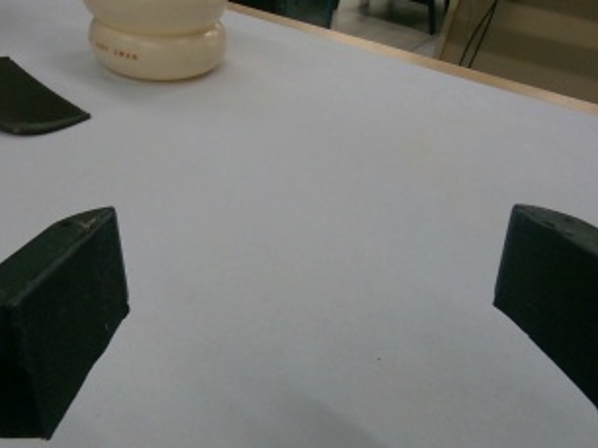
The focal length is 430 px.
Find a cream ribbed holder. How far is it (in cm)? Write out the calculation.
Position in the image: (155, 38)
Endpoints: (90, 40), (225, 40)
Size in pixels = 225 - 90 = 135 px
True size ≈ 9.6 cm
Depth = focal length × true size / size in pixels = 430 × 9.6 / 135 = 30.6 cm
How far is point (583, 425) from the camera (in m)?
0.139
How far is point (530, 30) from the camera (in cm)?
125.4
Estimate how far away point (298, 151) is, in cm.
25.6
